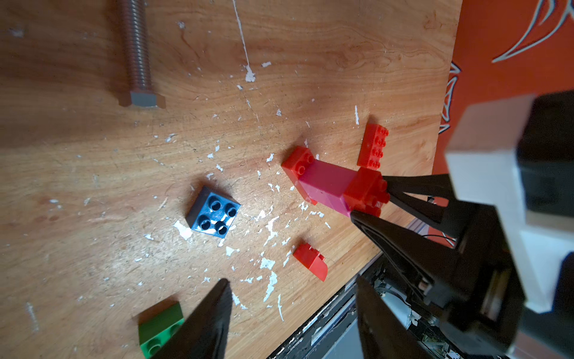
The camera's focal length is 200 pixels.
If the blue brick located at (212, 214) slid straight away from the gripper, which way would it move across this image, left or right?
Left
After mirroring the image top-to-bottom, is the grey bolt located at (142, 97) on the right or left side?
Left
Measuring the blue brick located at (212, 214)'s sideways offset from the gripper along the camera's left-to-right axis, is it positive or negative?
Negative
